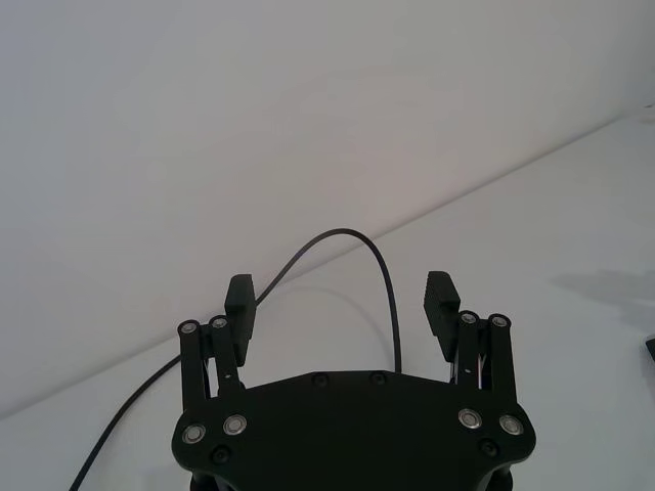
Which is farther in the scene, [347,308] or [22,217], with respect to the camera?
[347,308]

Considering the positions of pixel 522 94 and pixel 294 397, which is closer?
pixel 294 397

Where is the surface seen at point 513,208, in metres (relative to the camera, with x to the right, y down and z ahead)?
(0.258, -0.054, 0.555)

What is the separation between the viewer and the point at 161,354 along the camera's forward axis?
42.8 centimetres

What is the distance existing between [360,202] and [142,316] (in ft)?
0.92

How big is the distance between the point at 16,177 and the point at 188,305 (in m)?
0.20

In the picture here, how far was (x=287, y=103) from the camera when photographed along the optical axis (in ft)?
1.34

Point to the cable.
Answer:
(388, 281)

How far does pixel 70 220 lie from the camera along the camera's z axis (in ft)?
1.14

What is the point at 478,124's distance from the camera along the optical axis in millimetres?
558

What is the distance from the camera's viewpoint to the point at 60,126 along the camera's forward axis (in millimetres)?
319

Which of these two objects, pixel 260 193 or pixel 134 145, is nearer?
pixel 134 145

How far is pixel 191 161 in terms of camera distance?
381 millimetres

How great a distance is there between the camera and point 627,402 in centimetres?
28.9

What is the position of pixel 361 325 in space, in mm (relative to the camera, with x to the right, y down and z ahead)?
(35, 78, 403)

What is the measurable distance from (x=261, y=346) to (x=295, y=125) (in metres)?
0.23

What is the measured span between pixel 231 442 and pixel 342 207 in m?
0.41

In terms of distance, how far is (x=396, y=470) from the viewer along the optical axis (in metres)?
0.09
